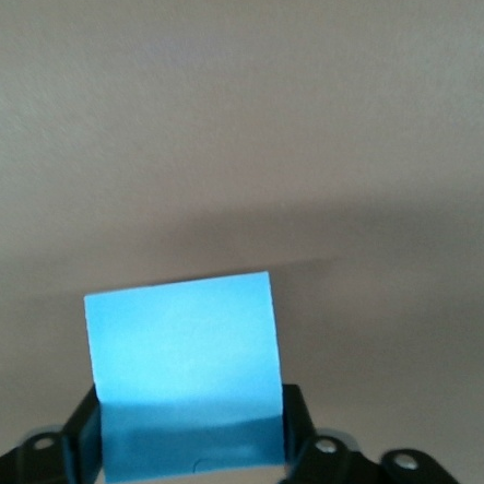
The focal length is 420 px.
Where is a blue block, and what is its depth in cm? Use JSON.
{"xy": [185, 352], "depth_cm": 14.1}
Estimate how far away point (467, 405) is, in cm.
21.0
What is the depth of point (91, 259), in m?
0.193
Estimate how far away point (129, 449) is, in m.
0.139
